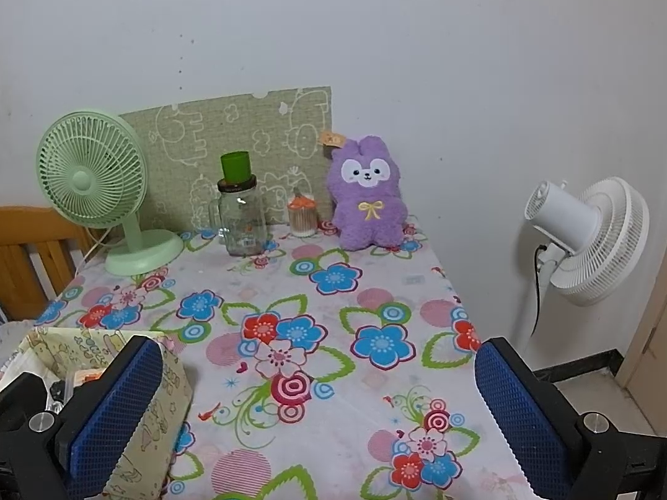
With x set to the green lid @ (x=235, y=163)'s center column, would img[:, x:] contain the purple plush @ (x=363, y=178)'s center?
Yes.
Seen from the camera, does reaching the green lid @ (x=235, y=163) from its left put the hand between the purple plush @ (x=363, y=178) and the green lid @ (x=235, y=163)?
No.
